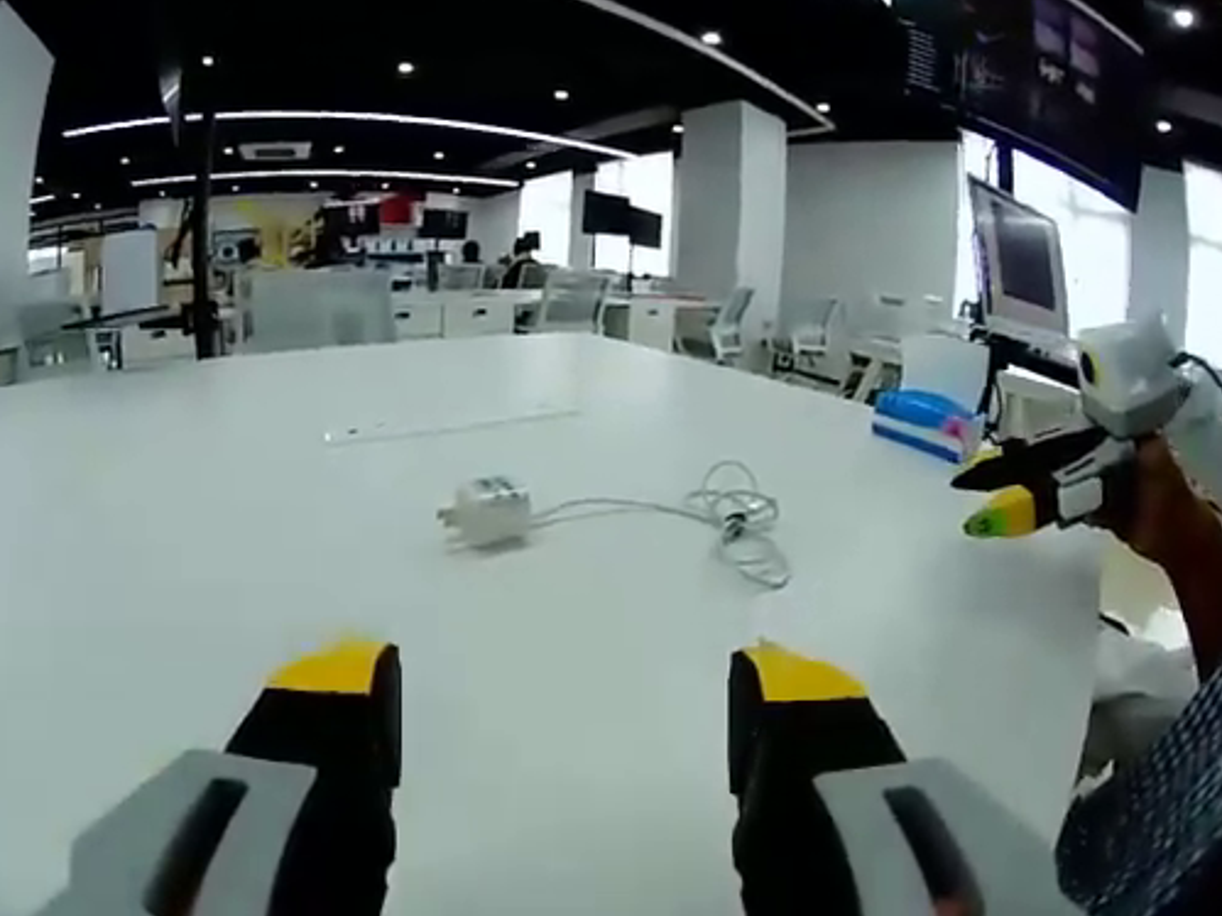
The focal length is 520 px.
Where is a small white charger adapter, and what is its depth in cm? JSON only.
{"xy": [493, 510], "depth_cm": 31.8}
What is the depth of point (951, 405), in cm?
49.8
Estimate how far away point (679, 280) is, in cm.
477.4
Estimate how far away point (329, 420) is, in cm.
56.2
